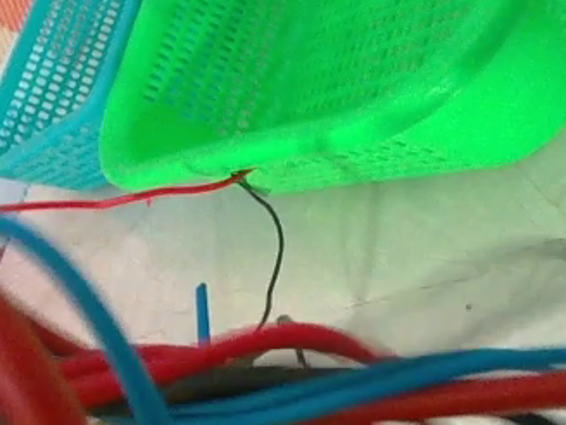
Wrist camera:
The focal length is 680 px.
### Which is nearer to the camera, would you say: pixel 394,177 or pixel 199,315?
Pixel 394,177, I think.

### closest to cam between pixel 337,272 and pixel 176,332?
The nearer one is pixel 337,272.

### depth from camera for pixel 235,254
Close to 0.408 meters.

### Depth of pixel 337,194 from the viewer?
I'd say 0.363 meters.

